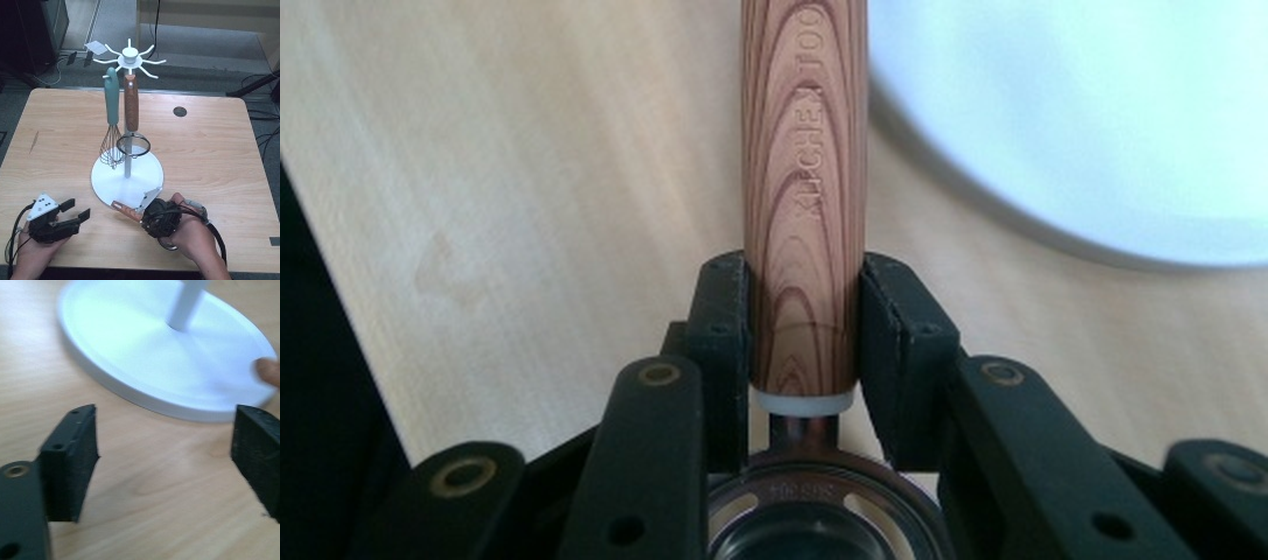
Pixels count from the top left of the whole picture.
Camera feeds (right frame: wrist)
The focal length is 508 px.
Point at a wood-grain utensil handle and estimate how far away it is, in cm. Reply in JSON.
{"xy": [800, 176], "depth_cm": 8.8}
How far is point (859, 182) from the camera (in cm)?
9.2
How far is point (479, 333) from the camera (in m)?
0.127
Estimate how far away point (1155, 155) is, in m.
0.125
